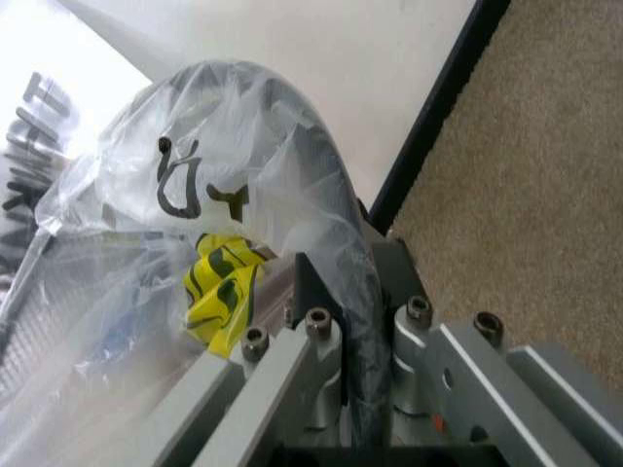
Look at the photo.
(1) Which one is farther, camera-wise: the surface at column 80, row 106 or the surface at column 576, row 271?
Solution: surface at column 576, row 271
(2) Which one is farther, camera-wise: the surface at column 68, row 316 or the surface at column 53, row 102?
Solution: surface at column 53, row 102
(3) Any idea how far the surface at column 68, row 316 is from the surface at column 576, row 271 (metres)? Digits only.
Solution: 0.439
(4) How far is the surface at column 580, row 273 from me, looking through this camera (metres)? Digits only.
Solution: 0.324
